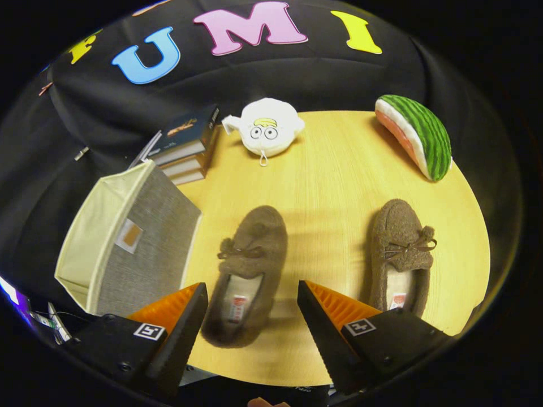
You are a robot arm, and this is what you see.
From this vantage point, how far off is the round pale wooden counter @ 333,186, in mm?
341 mm.
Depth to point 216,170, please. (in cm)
45.7 cm.
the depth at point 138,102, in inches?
22.4 in.
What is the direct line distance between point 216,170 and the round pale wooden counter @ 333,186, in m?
0.291 m.
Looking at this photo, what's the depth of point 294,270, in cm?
25.7 cm.
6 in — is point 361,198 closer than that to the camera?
No.
